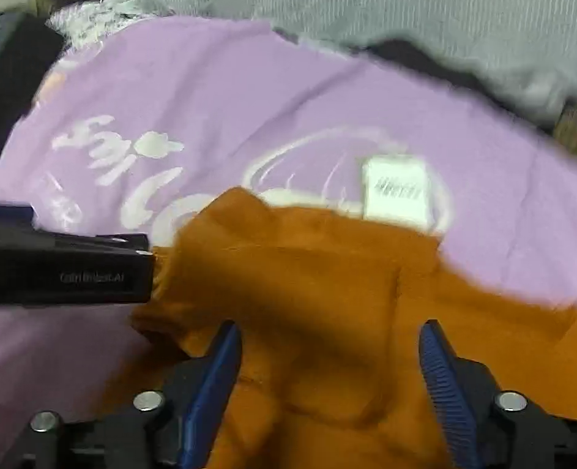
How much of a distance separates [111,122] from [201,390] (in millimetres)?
340

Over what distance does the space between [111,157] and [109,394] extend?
207mm

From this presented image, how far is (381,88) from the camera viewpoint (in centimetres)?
37.7

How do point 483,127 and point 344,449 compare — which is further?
point 483,127

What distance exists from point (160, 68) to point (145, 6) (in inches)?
17.89

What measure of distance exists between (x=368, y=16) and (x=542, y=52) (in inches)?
10.47

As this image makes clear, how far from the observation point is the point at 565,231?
0.752 ft

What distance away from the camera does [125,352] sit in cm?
18.4

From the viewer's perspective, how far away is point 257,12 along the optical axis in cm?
59.6

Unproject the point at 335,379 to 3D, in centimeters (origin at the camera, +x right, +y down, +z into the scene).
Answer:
(2.1, 6.7, 16.4)

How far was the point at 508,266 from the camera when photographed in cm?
22.8

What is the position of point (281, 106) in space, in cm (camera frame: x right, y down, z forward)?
(-0.9, -12.4, 35.5)

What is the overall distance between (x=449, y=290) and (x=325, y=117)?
0.689ft

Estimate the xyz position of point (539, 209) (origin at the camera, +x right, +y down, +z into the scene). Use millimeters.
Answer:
(193, -20, 243)

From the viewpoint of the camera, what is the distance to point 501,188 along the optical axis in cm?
26.3

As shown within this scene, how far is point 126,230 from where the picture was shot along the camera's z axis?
0.248 metres

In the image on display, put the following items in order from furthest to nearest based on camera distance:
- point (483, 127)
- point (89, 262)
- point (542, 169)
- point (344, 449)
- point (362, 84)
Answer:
point (362, 84) → point (483, 127) → point (542, 169) → point (344, 449) → point (89, 262)

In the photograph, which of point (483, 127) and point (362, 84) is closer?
point (483, 127)

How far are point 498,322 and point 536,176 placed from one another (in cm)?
14.7

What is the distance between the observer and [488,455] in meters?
0.059

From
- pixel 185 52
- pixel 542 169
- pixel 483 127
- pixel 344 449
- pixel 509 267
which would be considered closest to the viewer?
pixel 344 449

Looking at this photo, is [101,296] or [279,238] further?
[279,238]

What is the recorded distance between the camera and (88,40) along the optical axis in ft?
1.995
